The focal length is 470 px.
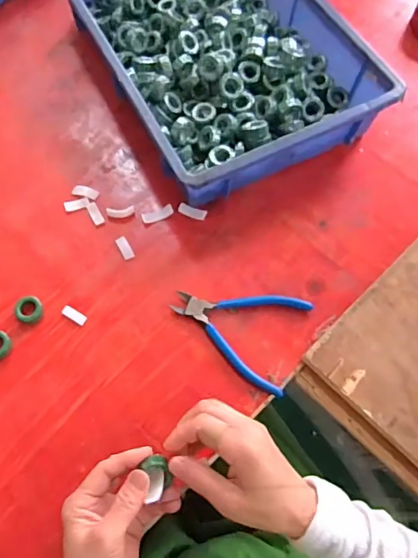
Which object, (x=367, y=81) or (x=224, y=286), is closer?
(x=224, y=286)

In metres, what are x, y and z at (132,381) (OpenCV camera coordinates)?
(-0.083, 0.110, 0.500)

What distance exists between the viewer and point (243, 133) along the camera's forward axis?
0.580 m

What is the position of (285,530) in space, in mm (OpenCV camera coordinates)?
(59, 197, 373)

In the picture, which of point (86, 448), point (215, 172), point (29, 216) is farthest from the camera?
point (29, 216)

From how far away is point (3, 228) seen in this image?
56.9 cm

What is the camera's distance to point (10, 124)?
24.97 inches

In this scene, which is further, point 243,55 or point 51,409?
point 243,55

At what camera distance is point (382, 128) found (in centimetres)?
64.9

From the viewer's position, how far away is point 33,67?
26.80 inches

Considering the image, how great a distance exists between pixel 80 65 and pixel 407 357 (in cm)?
58.3

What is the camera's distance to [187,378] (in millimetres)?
505

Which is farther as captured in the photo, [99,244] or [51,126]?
[51,126]

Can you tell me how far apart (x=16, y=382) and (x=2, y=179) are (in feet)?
0.885

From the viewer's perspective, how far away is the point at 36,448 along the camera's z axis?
464mm

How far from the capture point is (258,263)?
22.14 inches

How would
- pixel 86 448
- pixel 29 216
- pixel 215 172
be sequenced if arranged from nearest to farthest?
pixel 86 448
pixel 215 172
pixel 29 216

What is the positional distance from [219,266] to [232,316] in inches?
2.50

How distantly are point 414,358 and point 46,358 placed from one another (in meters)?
0.392

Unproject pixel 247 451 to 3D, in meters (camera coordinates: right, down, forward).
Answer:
(0.029, 0.137, 0.377)

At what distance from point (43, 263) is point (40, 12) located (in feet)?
1.419

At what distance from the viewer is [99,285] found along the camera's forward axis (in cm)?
54.4

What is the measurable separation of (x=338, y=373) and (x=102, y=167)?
1.251 feet
